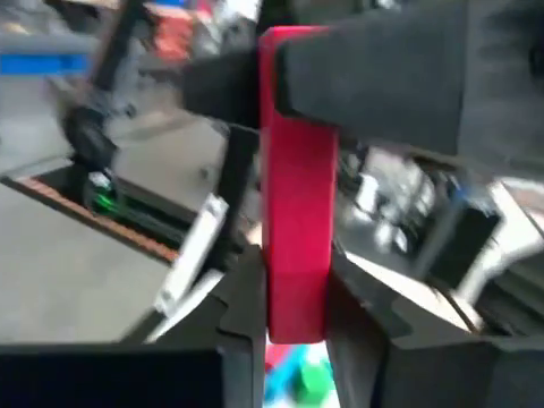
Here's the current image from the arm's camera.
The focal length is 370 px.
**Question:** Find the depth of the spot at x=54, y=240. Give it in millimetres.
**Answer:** Its depth is about 1615 mm.

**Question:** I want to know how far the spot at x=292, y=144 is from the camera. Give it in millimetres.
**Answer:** Approximately 81 mm.

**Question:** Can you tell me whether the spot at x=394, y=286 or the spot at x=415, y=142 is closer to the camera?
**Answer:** The spot at x=415, y=142, it seems.

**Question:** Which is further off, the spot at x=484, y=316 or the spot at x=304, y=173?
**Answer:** The spot at x=484, y=316 is the more distant one.

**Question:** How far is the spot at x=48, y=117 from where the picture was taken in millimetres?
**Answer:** Estimated at 3032 mm.

